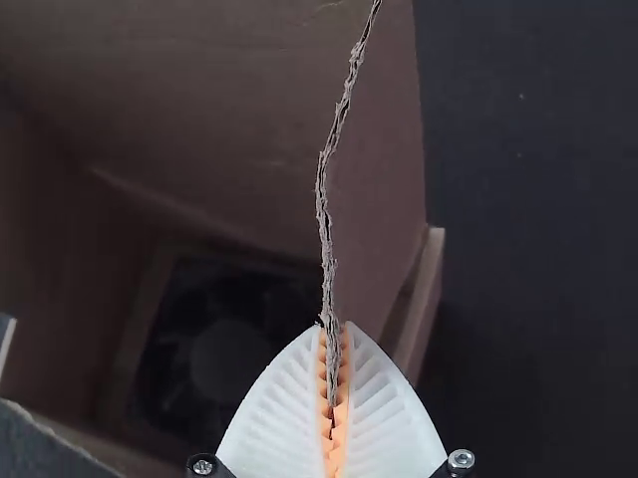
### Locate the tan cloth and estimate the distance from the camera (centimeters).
I don't see a tan cloth.

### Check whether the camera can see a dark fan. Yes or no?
Yes

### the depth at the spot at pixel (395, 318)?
Approx. 18.9 centimetres

